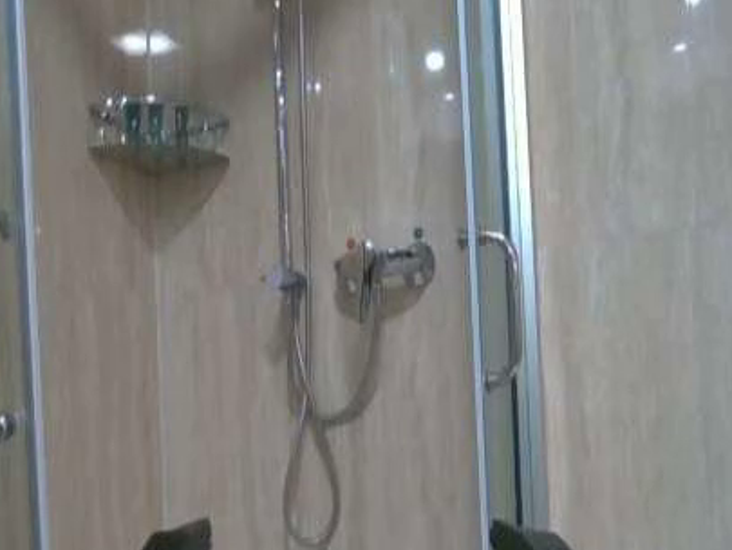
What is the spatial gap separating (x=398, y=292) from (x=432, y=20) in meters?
0.427

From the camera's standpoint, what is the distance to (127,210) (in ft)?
4.369

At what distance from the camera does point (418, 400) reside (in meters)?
1.226

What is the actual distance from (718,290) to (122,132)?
120.4cm

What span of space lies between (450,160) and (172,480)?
2.778 feet

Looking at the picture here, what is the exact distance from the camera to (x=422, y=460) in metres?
1.214

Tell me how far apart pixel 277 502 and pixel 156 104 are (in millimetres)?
722

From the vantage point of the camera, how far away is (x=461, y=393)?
1.202 m

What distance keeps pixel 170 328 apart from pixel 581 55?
994 mm

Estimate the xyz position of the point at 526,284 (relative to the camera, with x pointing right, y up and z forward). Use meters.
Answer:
(0.300, -0.016, 1.134)

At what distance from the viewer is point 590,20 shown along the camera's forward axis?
117.8cm

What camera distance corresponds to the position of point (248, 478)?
130.9 cm

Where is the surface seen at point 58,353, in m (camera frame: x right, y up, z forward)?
(-0.601, -0.114, 1.096)

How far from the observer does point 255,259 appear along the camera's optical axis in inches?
52.94

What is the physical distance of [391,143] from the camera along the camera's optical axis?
1.280 metres

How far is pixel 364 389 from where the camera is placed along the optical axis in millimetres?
1257

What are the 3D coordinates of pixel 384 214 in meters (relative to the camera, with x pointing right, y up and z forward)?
(0.036, 0.095, 1.274)

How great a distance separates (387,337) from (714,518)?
0.649 meters
